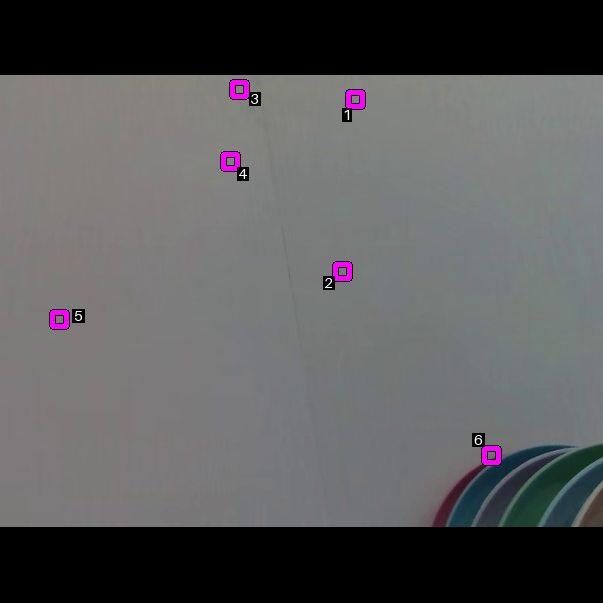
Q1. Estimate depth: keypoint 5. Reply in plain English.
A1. It's about 43.8 cm away.

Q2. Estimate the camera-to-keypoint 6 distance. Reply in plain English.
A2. 45.8 cm from the camera.

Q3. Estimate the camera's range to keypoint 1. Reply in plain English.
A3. 49.4 cm.

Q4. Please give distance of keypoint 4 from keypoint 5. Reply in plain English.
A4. About 18.3 cm.

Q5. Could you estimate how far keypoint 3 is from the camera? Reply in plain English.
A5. Maybe 48.2 cm.

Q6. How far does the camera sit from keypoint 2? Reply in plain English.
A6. Roughly 46.9 cm from the viewpoint.

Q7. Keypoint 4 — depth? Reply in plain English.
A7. Around 47.3 cm.

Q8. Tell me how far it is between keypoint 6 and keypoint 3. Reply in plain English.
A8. About 36.3 cm apart.

